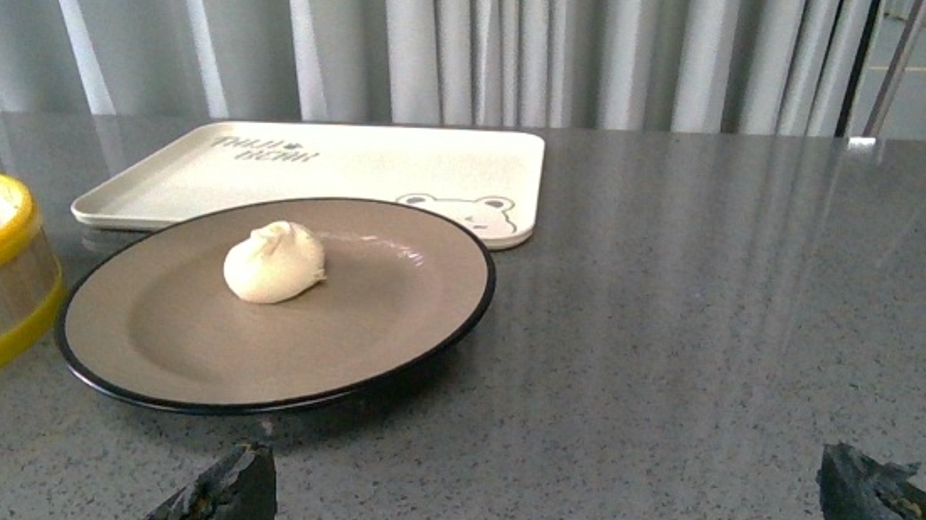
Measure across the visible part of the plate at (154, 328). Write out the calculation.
Actual size ≈ 21.4 cm
Edges: (58, 326), (494, 285)
Size in the image = sqrt((494 - 58)^2 + (326 - 285)^2) = 438 px
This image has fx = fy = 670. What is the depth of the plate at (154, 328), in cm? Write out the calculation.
Depth = focal length * actual size / size in the image = 670 * 21.4 / 438 = 32.7 cm
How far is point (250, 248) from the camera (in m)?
0.380
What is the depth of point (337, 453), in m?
0.314
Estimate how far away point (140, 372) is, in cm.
30.1
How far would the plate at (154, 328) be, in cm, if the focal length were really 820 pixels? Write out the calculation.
Depth = focal length * actual size / size in the image = 820 * 21.4 / 438 = 40.1 cm
